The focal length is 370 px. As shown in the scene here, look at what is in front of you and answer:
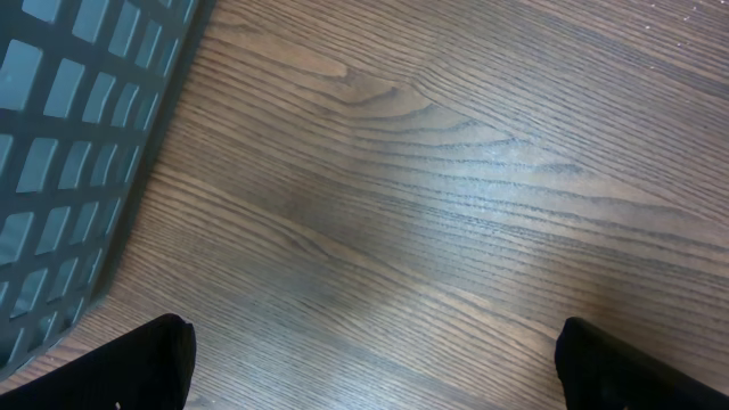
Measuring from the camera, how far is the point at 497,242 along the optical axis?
277mm

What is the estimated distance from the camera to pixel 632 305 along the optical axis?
0.276m

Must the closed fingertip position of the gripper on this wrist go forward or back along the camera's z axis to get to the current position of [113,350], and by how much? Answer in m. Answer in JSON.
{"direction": "back", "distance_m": 0.021}

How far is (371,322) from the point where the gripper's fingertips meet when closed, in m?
0.198

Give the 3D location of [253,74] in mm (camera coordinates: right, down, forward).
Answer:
(-85, -99, 276)

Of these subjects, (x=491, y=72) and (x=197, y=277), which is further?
(x=197, y=277)

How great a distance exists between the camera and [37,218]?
6.87 inches

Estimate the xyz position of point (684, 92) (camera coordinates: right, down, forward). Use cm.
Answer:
(22.8, -8.2, 26.4)

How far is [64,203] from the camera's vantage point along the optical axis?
0.620 ft

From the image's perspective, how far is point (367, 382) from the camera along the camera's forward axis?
0.289 meters

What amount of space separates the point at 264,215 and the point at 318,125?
0.261ft

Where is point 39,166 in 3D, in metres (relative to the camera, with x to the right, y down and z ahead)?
(-0.146, -0.018, 0.163)

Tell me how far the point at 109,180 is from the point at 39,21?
0.105 meters

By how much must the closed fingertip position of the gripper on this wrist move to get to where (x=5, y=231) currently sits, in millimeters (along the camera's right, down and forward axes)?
(-157, -23, 65)

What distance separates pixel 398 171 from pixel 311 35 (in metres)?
0.119

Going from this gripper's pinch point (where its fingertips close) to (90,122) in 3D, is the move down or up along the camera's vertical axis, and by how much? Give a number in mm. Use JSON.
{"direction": "up", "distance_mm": 76}

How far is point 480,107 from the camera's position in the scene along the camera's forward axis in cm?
27.1

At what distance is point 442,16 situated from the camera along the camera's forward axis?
0.267 m

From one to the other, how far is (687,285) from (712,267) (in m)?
0.022

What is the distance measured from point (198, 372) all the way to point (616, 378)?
0.308 metres

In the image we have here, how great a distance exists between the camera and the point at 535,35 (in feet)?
0.870

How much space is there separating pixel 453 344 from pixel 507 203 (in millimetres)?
115

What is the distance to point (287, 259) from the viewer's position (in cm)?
28.5
